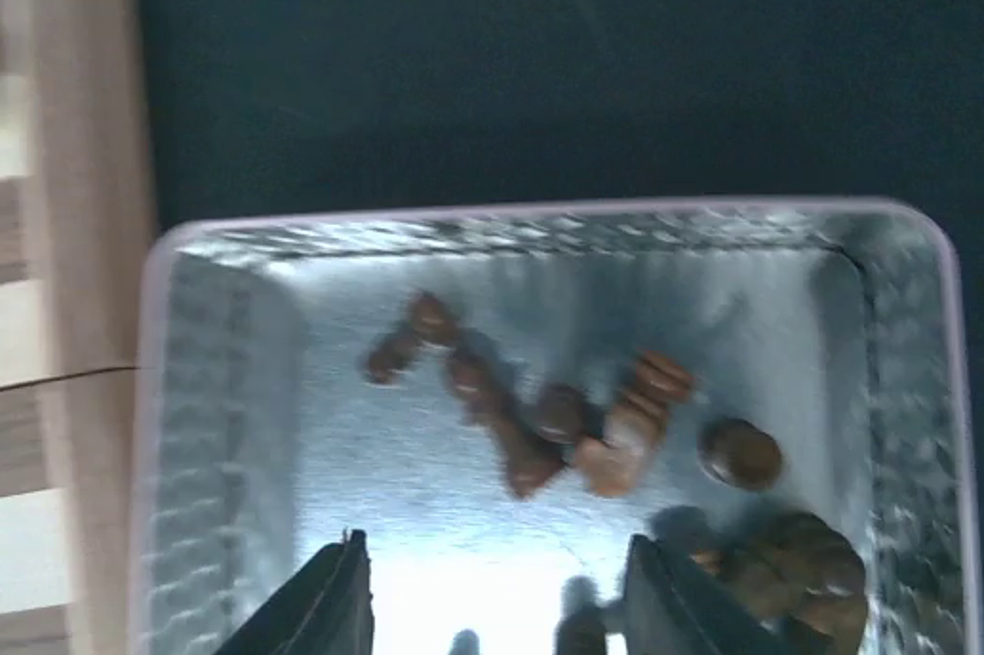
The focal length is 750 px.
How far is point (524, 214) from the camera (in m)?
0.159
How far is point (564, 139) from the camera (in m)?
0.209
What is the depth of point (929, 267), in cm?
15.1
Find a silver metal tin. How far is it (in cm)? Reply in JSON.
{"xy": [811, 315], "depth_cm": 19.2}
